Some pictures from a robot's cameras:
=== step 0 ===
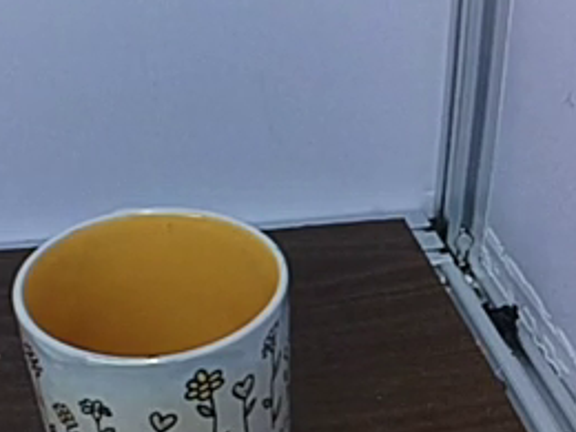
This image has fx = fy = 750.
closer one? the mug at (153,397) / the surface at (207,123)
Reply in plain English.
The mug at (153,397), by the look of it.
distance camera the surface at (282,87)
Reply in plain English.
Roughly 48.3 cm from the viewpoint.
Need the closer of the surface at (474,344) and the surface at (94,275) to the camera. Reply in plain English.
Should be the surface at (94,275).
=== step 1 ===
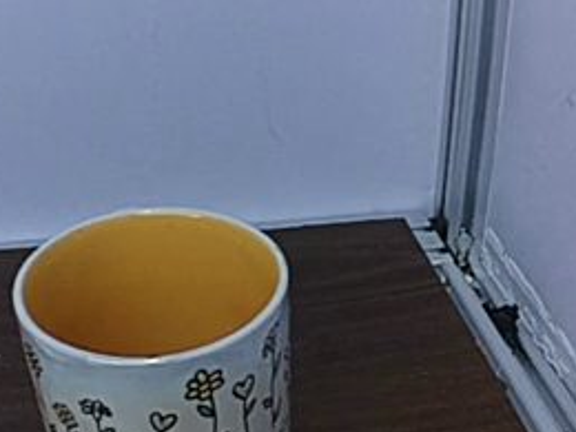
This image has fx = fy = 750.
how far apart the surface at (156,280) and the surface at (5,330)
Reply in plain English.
Straight line: 16.9 cm.
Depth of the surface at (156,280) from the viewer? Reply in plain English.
About 27.6 cm.
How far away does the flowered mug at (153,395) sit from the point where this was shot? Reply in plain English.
About 20.3 cm.
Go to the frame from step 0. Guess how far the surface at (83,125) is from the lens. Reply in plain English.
That's 47.3 cm.
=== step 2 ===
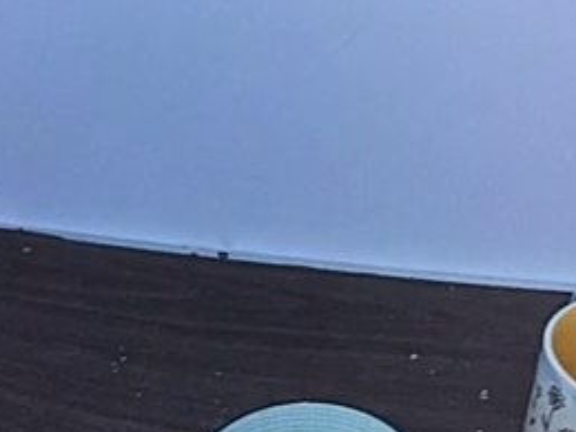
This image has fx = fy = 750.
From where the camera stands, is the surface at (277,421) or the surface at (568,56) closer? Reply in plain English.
The surface at (277,421).
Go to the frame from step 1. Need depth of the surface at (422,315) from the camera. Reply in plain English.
Depth: 41.4 cm.
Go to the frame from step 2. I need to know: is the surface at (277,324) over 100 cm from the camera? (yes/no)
No
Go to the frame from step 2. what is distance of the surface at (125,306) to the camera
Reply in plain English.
It's 56.6 cm away.
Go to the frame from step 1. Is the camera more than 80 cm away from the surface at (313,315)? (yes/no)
No
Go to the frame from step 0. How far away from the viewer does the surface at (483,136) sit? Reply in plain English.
49.8 cm, roughly.
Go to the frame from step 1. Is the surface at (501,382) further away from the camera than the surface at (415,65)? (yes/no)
No
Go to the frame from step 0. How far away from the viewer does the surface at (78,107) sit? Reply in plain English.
Maybe 46.8 cm.
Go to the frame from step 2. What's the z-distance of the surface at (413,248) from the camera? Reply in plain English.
About 61.8 cm from the camera.
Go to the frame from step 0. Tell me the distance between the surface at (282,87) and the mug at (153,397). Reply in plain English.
About 31.1 cm, straight-line.
